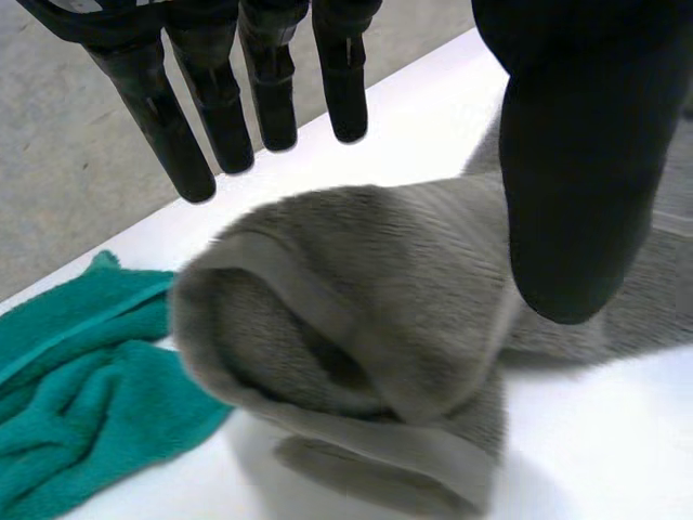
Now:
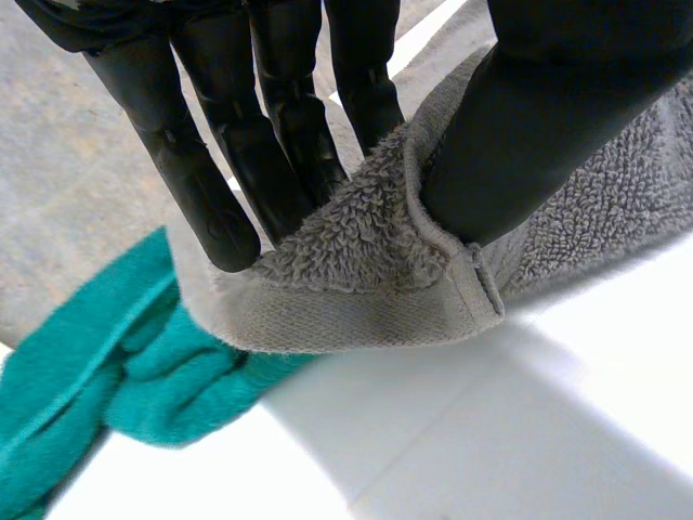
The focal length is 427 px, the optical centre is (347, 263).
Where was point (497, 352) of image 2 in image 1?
[276, 488]
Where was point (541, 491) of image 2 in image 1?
out of view
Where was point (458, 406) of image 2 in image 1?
out of view
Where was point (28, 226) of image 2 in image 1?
out of view
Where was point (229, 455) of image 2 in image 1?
out of view
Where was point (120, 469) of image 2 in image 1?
out of view
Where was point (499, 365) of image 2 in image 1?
[274, 500]
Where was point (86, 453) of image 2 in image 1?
out of view
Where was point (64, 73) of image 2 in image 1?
out of view
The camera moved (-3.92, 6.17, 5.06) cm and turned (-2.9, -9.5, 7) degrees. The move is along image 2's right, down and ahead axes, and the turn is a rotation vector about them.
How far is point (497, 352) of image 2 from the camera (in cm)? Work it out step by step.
In image 1: (276, 488)
Lens distortion: small
With the camera's turn undone = (276, 488) rotated by (2.9, 9.5, -7) degrees = (374, 462)
Disparity in x = 374 − 497 = -123 px
Pixels from centre = 374 − 347 = 27 px
Depth = (focal length × move right − pixels from centre × move ahead) ÷ disparity = (427 × (-3.92) − 27 × 5.06) ÷ (-123) = (-1673.84 − 136.62) ÷ (-123) = -1810.46 ÷ (-123) = 14.7 cm
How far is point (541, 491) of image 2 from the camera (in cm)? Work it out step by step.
In image 1: out of view, so can't triangulate
Estimated depth ≈ 11.2 cm
